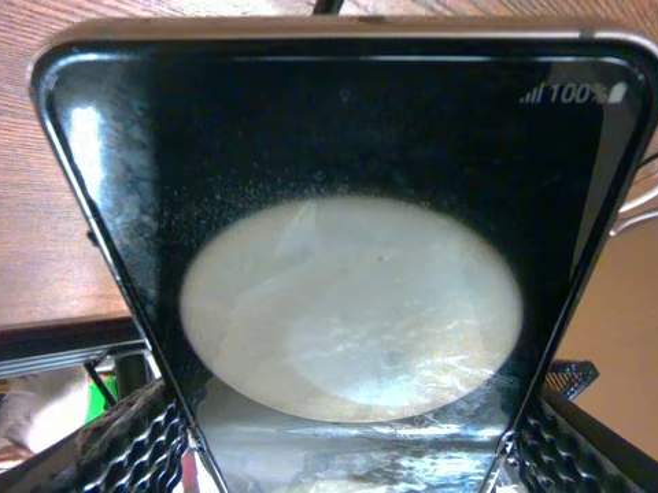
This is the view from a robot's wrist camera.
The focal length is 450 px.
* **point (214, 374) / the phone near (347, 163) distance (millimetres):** 49
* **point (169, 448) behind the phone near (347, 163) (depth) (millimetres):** 31
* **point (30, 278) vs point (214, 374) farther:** point (30, 278)
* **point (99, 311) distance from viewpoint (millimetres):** 342
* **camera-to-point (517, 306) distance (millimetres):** 68
